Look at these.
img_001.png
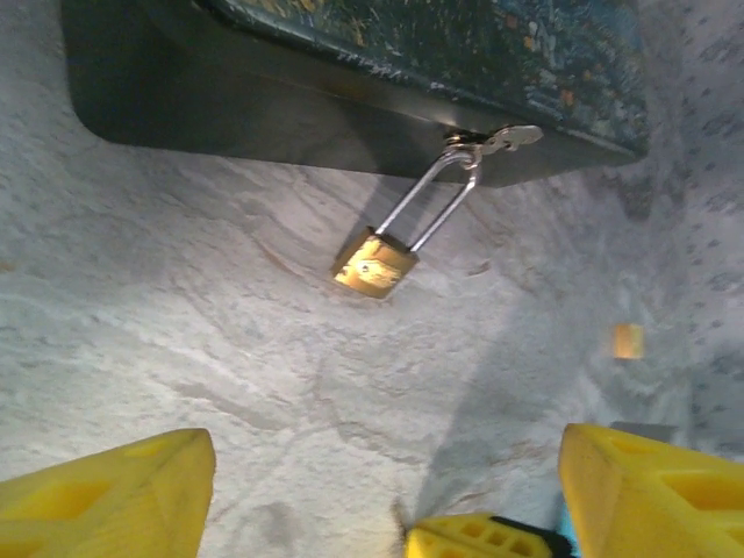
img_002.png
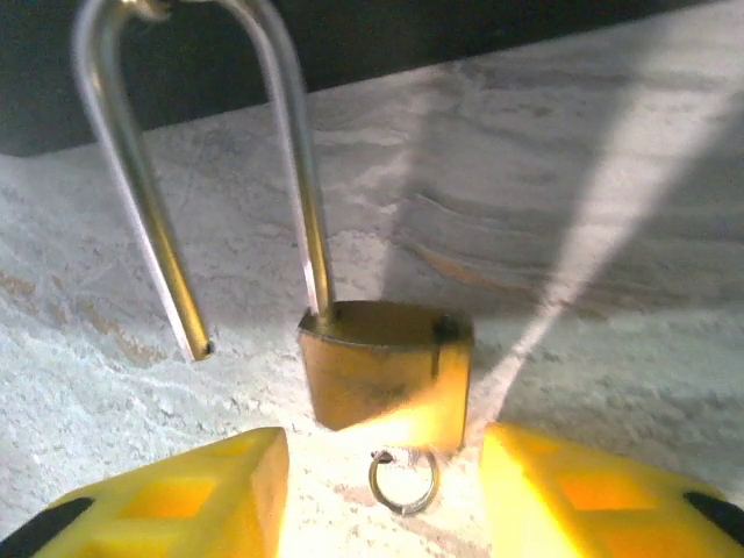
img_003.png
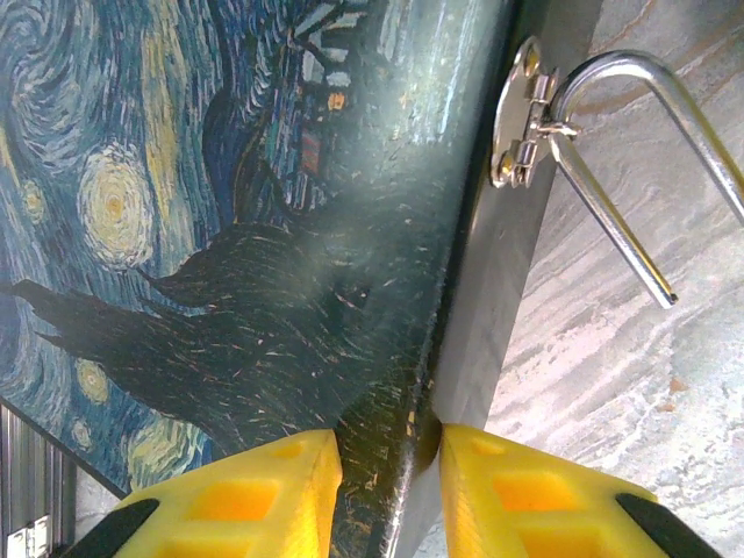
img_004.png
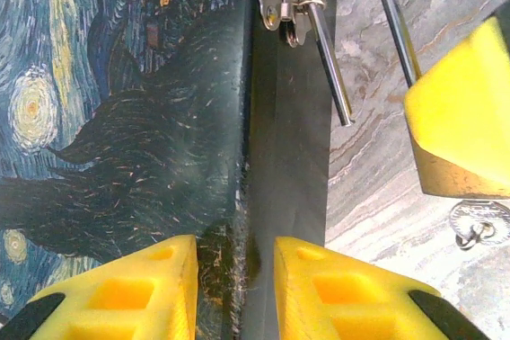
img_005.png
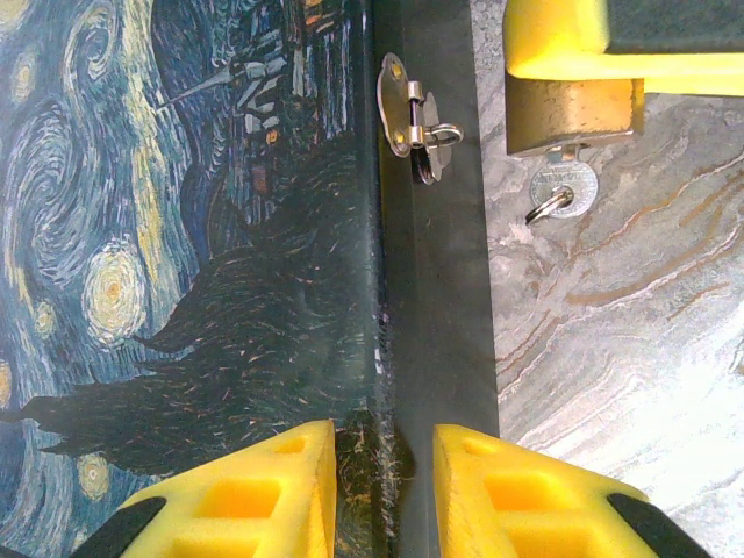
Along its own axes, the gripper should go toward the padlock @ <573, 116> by 0.04 m to the right and 0.06 m up.
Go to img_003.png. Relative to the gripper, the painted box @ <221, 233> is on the left.
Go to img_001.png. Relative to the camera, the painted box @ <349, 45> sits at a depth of 0.10 m.
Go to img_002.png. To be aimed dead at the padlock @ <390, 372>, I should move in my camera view up.
